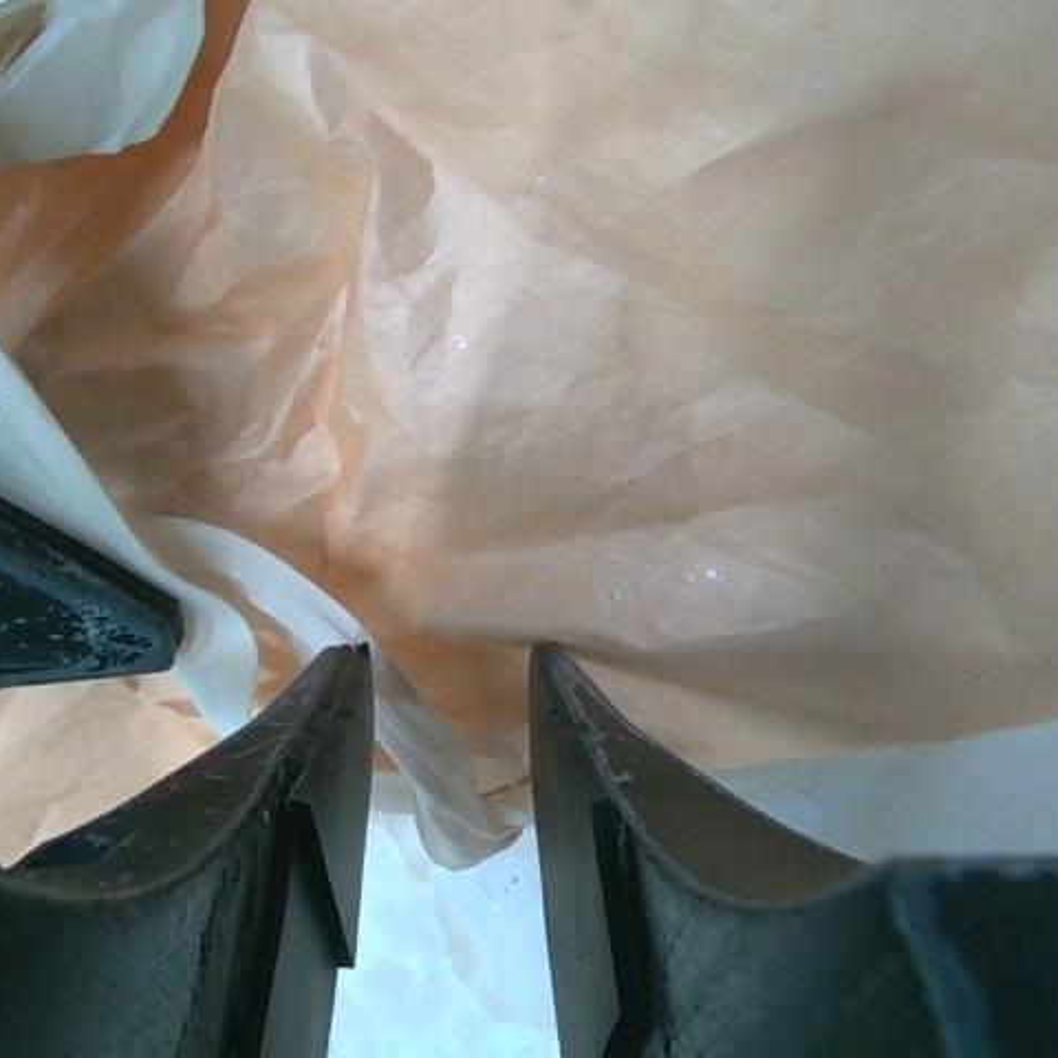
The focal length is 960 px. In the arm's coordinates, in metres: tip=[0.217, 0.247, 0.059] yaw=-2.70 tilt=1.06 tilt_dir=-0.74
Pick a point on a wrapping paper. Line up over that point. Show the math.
Wrapping paper: pixel (790, 351)
Spot straight below the gripper: (490, 662)
Gap right in the picture: about 0.048 m
Gap up in the picture: about 0.048 m
Picture right, in the arm's axes = (cos(yaw), sin(yaw)) = (cos(-2.70), sin(-2.70)) = (-0.904, -0.427)
Picture up, in the arm's axes = (-sin(yaw), cos(yaw)) = (0.427, -0.904)
Move = gap right * picture right + gap up * picture up = 0.048 * (-0.904, -0.427) + 0.048 * (0.427, -0.904) = (-0.023, -0.064) m
Target = tip + move = (0.217, 0.247) + (-0.023, -0.064) = (0.194, 0.183) m
Length of the move = sqrt((-0.023)^2 + (-0.064)^2) = 0.068 m
Lined up before moving (within 0.02 m)? 0.068 >= 0.02, so no
